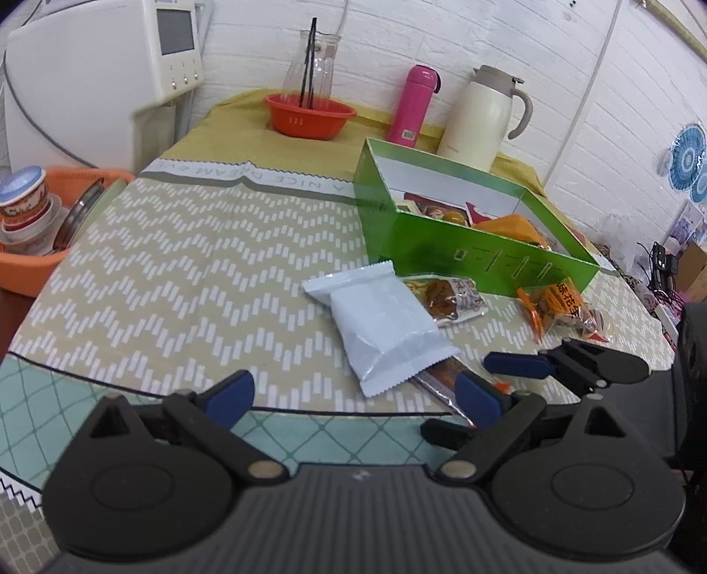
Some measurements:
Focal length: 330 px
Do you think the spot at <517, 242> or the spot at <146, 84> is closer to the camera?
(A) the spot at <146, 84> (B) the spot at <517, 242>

B

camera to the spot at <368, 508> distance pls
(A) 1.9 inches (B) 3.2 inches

A

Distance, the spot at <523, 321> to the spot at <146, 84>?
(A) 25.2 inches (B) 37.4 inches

A

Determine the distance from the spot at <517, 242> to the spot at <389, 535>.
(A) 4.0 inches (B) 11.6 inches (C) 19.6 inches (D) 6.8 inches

B

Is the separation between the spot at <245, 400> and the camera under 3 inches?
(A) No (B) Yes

A

